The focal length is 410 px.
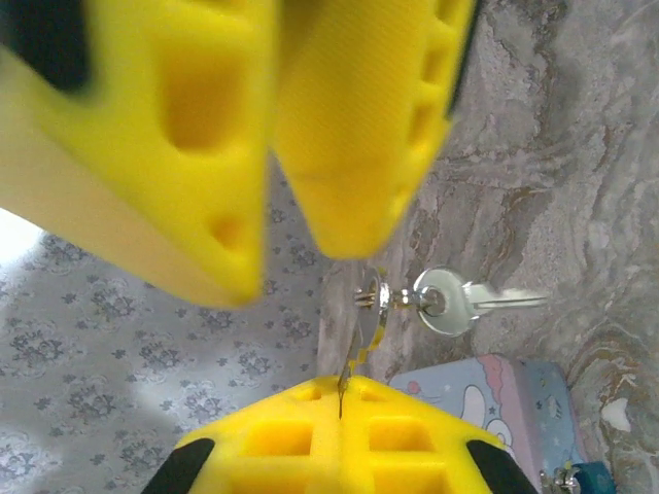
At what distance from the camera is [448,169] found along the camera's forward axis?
473 mm

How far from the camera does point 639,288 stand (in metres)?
0.287

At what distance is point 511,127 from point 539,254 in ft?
0.459

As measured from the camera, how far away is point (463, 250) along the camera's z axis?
428mm

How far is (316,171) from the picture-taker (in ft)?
0.272

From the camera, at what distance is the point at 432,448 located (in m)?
0.064

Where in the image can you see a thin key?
(362,345)

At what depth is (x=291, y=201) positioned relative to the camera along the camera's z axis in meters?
0.674

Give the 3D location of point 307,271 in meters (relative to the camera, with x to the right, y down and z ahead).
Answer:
(-0.044, 0.038, 0.660)

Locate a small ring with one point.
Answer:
(380, 296)

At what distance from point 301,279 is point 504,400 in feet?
1.362

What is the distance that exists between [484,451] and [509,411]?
244 mm

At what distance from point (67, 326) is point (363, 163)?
51.7 centimetres

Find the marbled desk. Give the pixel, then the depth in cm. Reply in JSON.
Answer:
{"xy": [577, 154], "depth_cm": 34.6}

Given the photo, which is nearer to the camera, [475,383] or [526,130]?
[475,383]

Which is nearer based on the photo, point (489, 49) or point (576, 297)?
point (576, 297)

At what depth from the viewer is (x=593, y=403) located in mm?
295

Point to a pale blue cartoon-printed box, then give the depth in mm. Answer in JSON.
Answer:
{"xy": [484, 407], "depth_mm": 287}

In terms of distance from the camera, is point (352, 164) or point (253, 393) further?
point (253, 393)

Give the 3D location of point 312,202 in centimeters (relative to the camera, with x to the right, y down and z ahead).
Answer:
(-0.5, -1.0, 8.7)

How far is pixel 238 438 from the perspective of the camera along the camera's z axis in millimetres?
64
